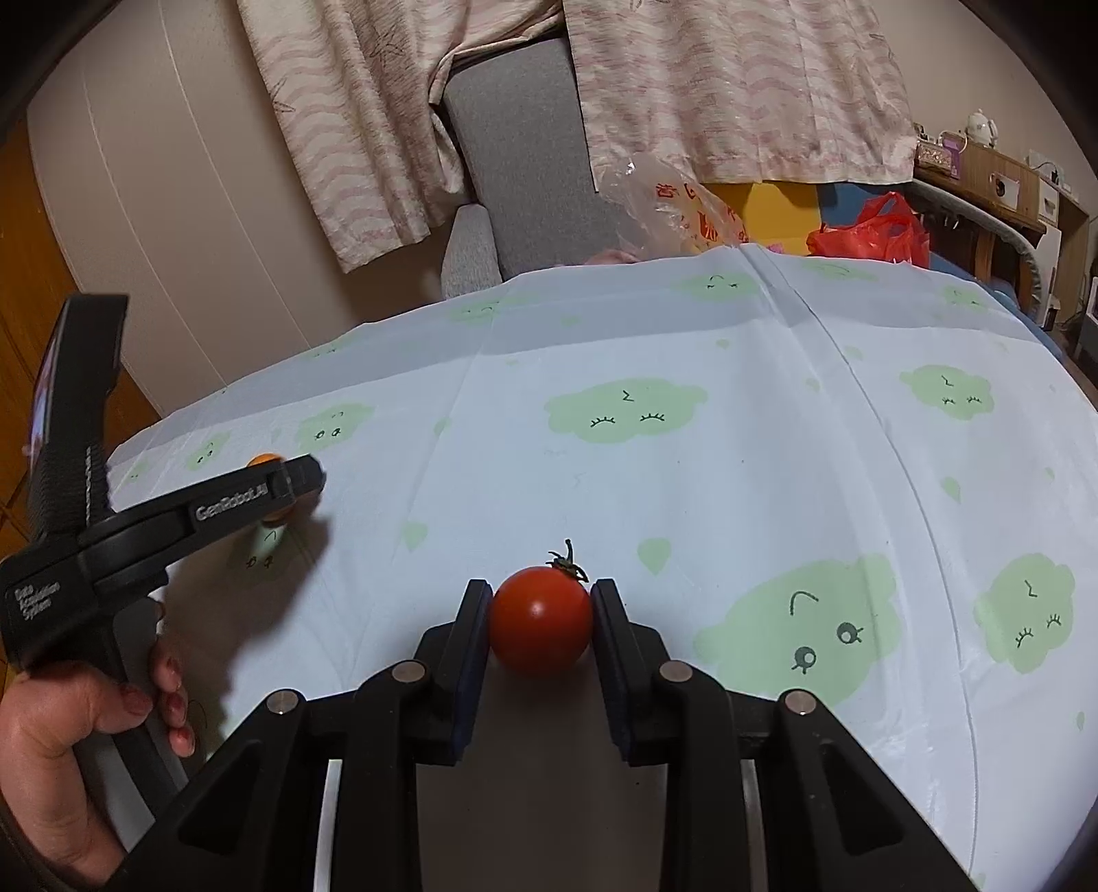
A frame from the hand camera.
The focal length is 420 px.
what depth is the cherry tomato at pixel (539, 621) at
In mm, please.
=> 102 millimeters
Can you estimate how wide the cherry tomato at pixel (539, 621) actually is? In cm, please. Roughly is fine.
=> 3 centimeters
